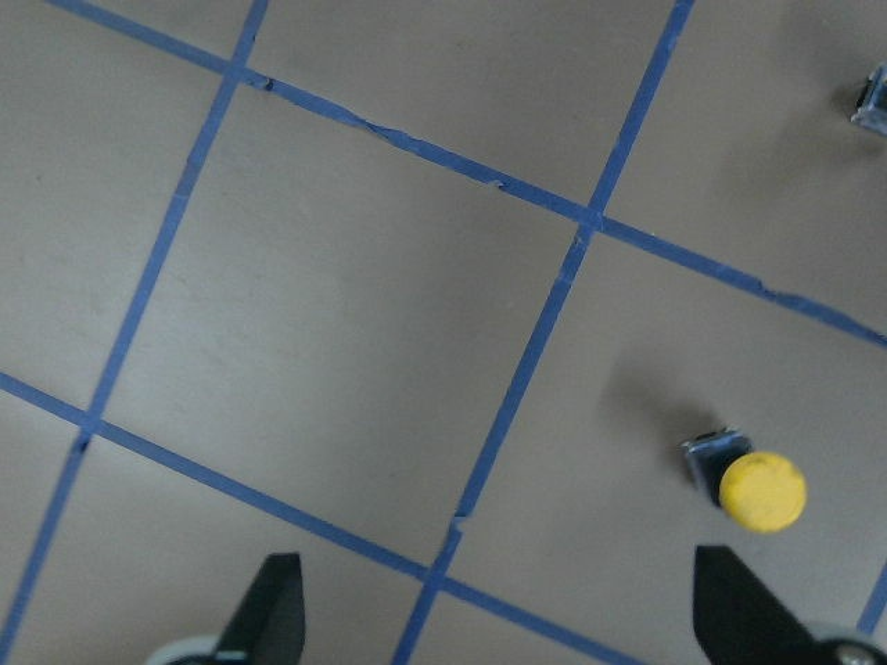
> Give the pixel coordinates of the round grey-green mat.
Not in view
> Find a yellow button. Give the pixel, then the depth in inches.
(761,489), 12.0 in
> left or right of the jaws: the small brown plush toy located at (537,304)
Can't see any small brown plush toy
